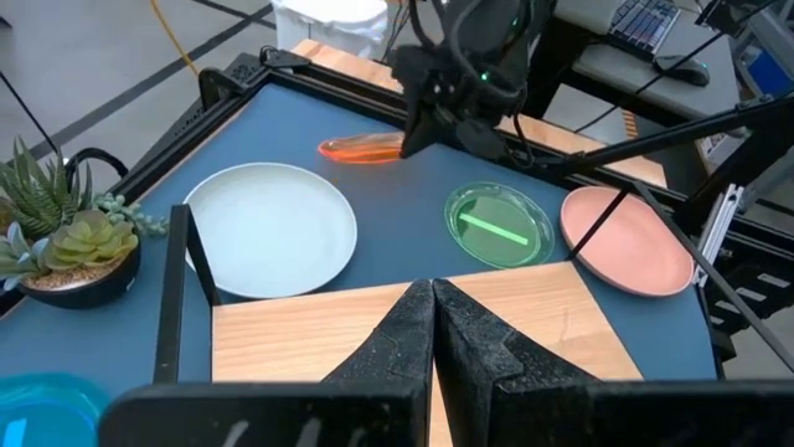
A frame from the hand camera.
**Would the hand remain short of the cream plate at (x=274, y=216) following a 60 cm forward move along its axis? Reply YES or NO.**
NO

**From the wrist camera, does the cream plate show up left or right of the gripper?**
left

